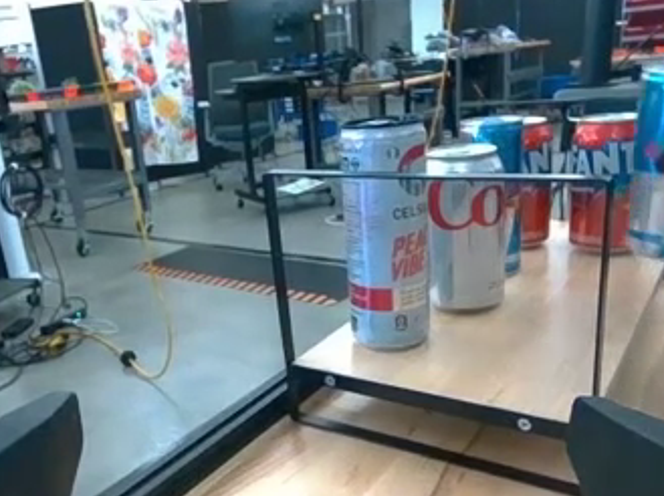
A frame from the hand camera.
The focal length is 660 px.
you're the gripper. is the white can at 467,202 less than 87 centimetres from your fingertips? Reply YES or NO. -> YES
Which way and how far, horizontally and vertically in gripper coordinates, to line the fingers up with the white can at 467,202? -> 13.6 centimetres to the right / 3.5 centimetres down
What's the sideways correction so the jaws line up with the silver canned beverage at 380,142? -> 6.2 centimetres to the right
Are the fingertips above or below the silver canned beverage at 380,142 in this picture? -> below
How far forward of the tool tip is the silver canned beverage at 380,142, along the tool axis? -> approx. 34.6 centimetres
